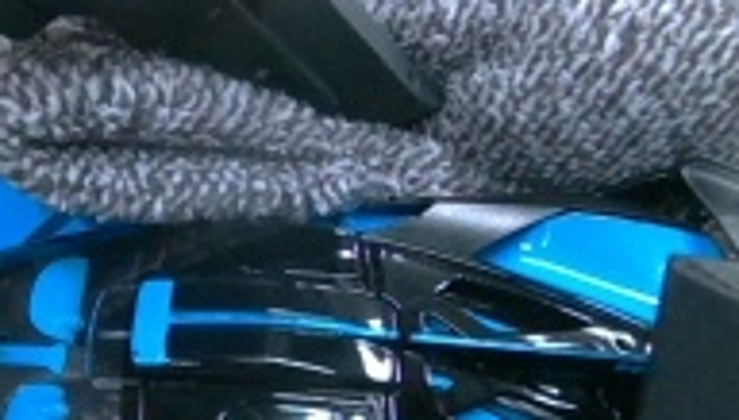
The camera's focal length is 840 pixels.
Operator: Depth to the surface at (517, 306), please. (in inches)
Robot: 4.3 in
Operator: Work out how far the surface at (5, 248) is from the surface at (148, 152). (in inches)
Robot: 0.9 in
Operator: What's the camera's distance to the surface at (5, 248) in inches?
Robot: 4.1 in
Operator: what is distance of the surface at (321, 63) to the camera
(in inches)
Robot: 4.6 in
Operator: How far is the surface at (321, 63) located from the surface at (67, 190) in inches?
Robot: 1.5 in
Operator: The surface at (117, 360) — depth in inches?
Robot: 3.7 in
